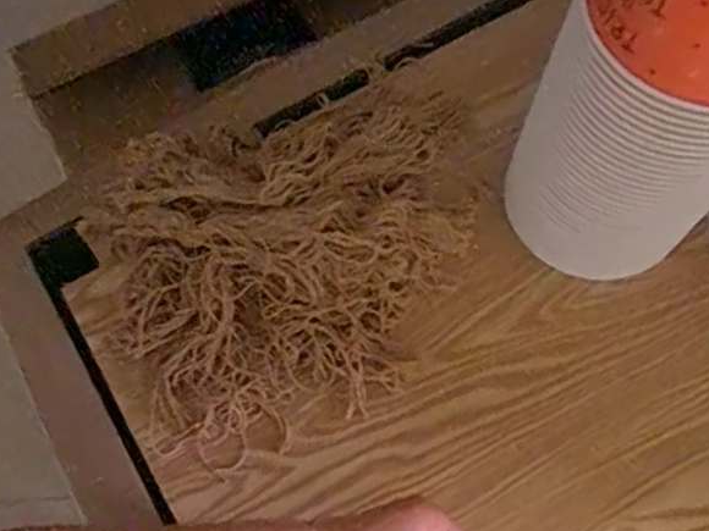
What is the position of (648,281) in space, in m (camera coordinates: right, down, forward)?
(0.255, 0.015, 0.692)

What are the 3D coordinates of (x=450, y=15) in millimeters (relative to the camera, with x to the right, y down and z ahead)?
(99, -263, 839)

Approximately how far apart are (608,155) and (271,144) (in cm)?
28.8

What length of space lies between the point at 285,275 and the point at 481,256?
0.585 feet

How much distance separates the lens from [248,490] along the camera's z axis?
0.63 m

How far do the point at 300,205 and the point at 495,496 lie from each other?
29.0 centimetres

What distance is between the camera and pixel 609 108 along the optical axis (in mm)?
596

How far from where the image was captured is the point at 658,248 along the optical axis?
66.7cm

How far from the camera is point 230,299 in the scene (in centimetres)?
64.2

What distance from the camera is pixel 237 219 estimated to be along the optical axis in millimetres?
654

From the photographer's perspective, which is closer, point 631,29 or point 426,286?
point 631,29

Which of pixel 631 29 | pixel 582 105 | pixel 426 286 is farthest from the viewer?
pixel 426 286

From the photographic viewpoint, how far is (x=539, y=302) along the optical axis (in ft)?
2.26

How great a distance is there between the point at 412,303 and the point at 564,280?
0.455 ft

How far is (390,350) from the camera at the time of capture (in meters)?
0.66

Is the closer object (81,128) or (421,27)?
(81,128)

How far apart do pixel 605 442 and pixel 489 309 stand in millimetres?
145

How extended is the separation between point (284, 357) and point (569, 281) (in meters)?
0.26

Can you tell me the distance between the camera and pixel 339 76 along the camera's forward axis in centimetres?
80.5

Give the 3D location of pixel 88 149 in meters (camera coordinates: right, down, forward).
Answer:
(-0.251, -0.108, 0.720)

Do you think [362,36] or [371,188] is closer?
[371,188]

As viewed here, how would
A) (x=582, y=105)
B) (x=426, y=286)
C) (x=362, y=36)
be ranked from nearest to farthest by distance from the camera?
(x=582, y=105), (x=426, y=286), (x=362, y=36)

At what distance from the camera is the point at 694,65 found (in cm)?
44.9
